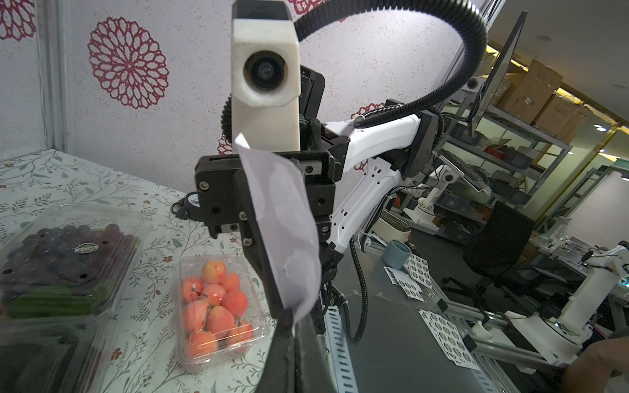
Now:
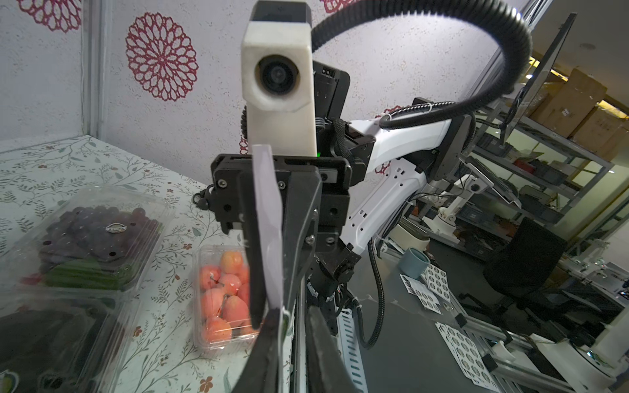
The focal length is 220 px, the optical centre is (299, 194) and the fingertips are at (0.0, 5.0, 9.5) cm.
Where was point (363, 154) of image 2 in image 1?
[339, 154]
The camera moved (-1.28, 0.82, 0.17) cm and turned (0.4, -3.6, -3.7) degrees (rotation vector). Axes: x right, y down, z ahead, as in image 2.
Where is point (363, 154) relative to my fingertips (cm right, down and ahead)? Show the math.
In image 1: (339, 154)
Lens distortion: small, but non-square pixels can throw off triangulation
Depth by eye ≈ 25.8 cm
Right of the camera ≈ 7.6 cm
Down from the camera ≈ -4.4 cm
From the fingertips = (right, down, depth) - fingertips = (7.6, -4.4, 25.8) - (0.0, 5.0, 9.5) = (7.6, -9.4, 16.3) cm
Between the fingers? no
